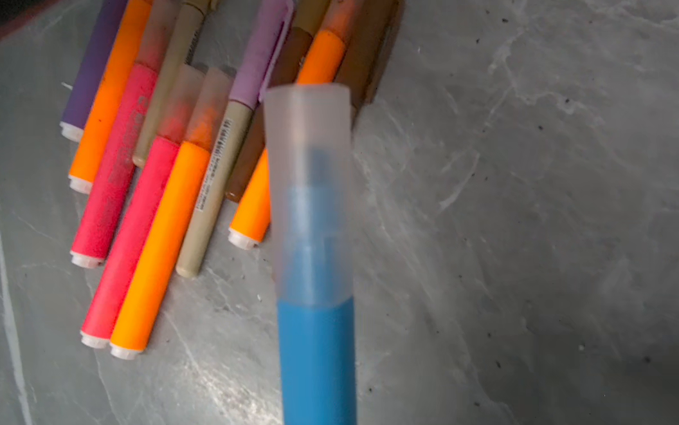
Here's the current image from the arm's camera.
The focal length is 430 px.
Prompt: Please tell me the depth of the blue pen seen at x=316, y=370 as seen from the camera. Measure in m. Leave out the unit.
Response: 0.078

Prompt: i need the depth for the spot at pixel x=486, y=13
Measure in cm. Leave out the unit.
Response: 19.7

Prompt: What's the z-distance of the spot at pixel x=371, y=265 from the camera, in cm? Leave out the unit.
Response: 18.5

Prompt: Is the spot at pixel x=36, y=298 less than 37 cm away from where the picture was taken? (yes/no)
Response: yes

